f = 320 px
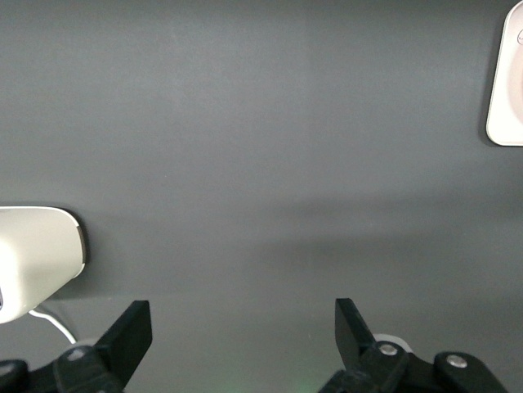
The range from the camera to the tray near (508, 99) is 20.0 inches.
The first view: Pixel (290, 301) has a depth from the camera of 23.5 inches.
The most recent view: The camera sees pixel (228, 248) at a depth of 22.5 inches.
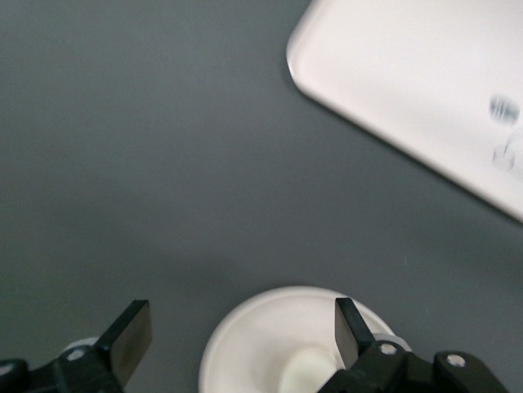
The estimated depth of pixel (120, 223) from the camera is 13.3 inches.
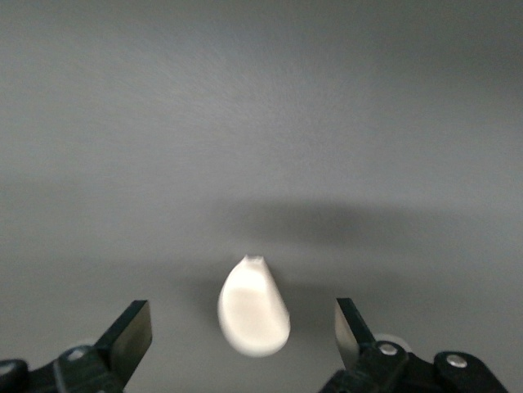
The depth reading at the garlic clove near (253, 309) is 9.2 inches.
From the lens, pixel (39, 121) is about 9.7 inches away.
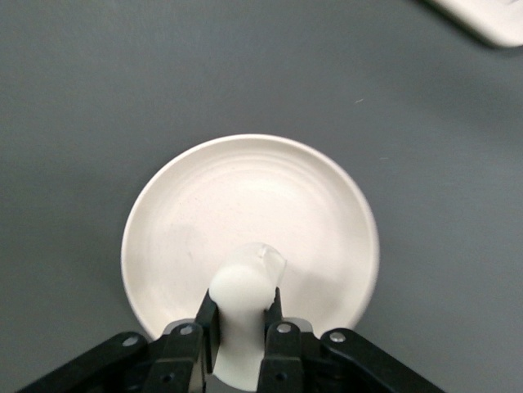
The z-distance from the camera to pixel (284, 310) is 10.4 inches.
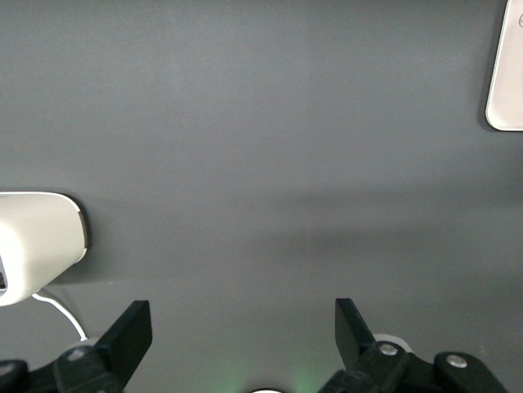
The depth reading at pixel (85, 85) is 20.1 inches.
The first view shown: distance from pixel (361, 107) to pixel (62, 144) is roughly 19.7 inches
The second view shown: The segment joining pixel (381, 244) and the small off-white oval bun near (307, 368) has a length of 5.5 inches.
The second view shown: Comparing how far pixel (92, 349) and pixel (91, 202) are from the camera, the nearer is pixel (92, 349).
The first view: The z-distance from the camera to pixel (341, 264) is 22.9 inches.
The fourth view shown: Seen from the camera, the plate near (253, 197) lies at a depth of 9.9 inches.
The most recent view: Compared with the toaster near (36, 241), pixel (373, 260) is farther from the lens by 5.8 inches.
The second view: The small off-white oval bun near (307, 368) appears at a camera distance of 12.1 inches.
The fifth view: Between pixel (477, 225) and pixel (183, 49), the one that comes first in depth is pixel (183, 49).
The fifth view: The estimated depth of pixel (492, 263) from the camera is 23.5 inches.
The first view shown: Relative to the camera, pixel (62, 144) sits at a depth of 20.8 inches.
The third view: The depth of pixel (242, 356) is 10.6 inches.
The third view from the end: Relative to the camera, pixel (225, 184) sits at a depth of 9.9 inches.
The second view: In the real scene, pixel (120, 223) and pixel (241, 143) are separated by 6.1 inches, point to point.
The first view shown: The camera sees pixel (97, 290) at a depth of 23.3 inches.
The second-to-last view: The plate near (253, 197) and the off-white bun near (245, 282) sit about 4.7 inches from each other.
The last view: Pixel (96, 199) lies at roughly 22.1 inches from the camera.
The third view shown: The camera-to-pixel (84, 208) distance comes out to 10.1 inches.
